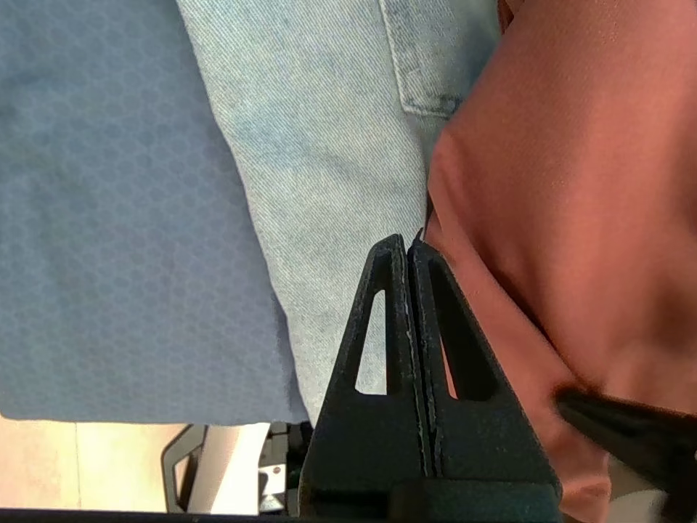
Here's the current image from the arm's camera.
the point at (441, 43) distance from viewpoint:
0.20 m
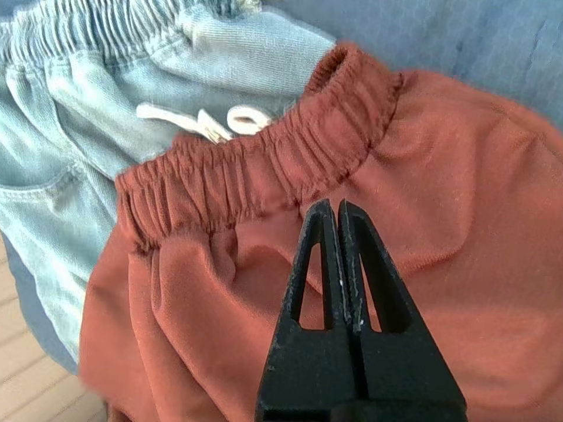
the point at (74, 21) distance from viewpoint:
0.24 m
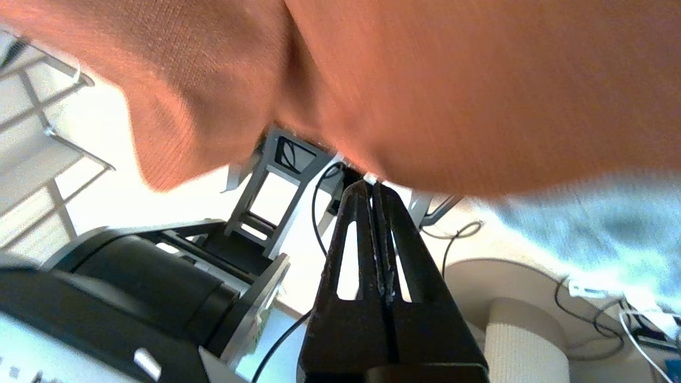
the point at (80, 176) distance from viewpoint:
1.61 m
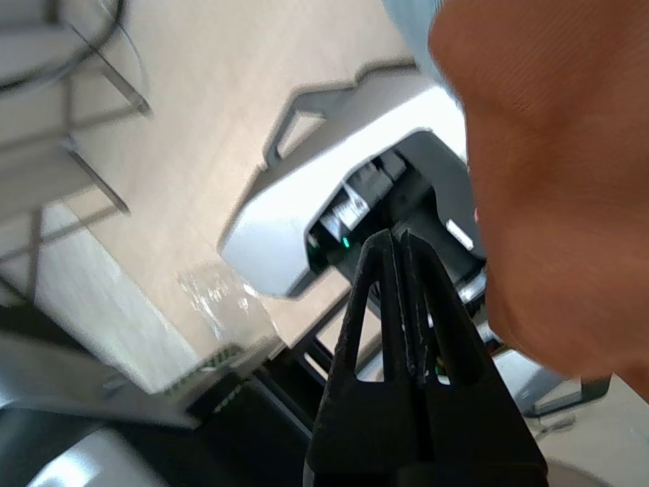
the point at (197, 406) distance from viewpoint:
0.31 m
